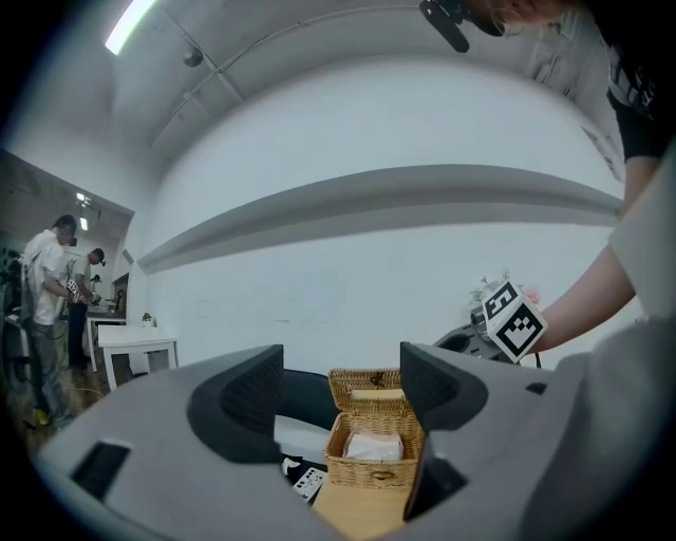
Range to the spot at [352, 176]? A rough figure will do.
51 centimetres
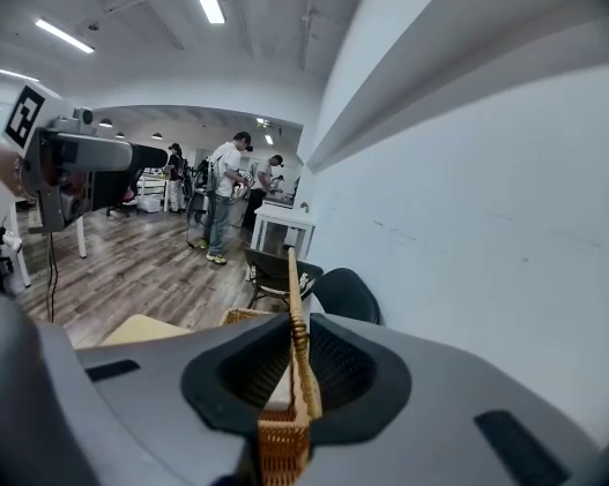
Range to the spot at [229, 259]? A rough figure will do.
222 centimetres
